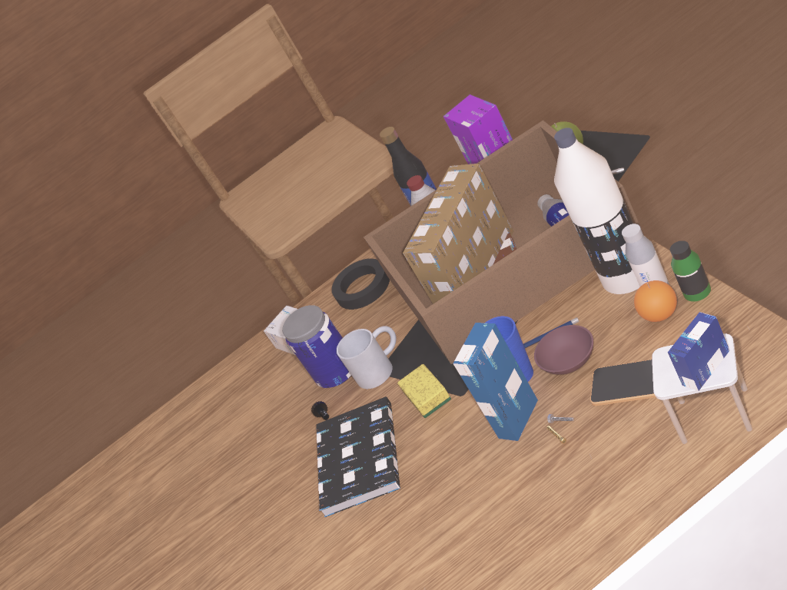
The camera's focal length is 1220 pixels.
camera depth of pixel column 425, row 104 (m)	4.28
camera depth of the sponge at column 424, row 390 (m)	2.03
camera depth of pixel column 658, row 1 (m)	4.09
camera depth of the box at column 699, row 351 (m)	1.64
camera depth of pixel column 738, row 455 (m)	1.69
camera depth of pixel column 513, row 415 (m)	1.88
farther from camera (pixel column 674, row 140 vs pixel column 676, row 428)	pixel column 674, row 140
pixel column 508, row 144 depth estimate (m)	2.27
